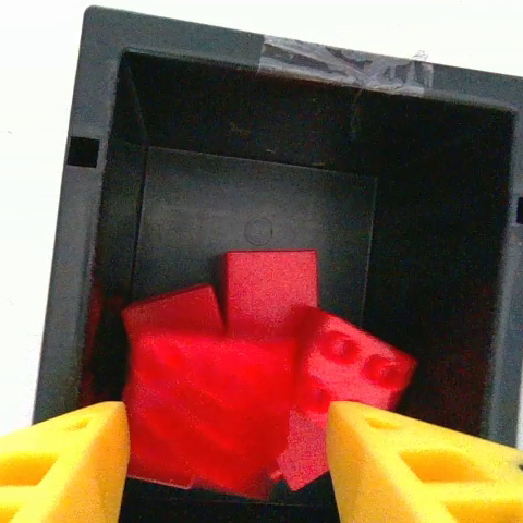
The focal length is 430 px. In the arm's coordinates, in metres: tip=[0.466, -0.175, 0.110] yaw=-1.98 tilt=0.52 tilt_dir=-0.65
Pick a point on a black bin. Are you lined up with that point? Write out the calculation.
Black bin: pixel (219, 141)
Where the gripper would land: (208, 382)
Offset right in the picture ≈ 0.007 m
Offset up in the picture ≈ 0.084 m
Picture right, in the arm's axes = (cos(yaw), sin(yaw)) = (cos(-1.98), sin(-1.98)) = (-0.398, -0.917)
Picture up, in the arm's axes = (-sin(yaw), cos(yaw)) = (0.917, -0.398)
Move = offset right × picture right + offset up × picture up = 0.007 × (-0.398, -0.917) + 0.084 × (0.917, -0.398) = (0.074, -0.040) m
Goal = tip + move = (0.466, -0.175) + (0.074, -0.040) = (0.540, -0.215) m
Distance to move = √(0.074² + (-0.040)²) = 0.084 m
Lined up (within 0.02 m)? 0.084 ≥ 0.02, so no
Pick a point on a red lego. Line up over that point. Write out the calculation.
Red lego: pixel (269, 283)
Where the gripper would land: (208, 382)
Offset right in the picture ≈ 0.022 m
Offset up in the picture ≈ 0.031 m
Picture right, in the arm's axes = (cos(yaw), sin(yaw)) = (cos(-1.98), sin(-1.98)) = (-0.398, -0.917)
Picture up, in the arm's axes = (-sin(yaw), cos(yaw)) = (0.917, -0.398)
Move = offset right × picture right + offset up × picture up = 0.022 × (-0.398, -0.917) + 0.031 × (0.917, -0.398) = (0.020, -0.033) m
Goal = tip + move = (0.466, -0.175) + (0.020, -0.033) = (0.486, -0.208) m
Distance to move = √(0.020² + (-0.033)²) = 0.039 m
Lined up before moving (within 0.02 m)? 0.039 ≥ 0.02, so no
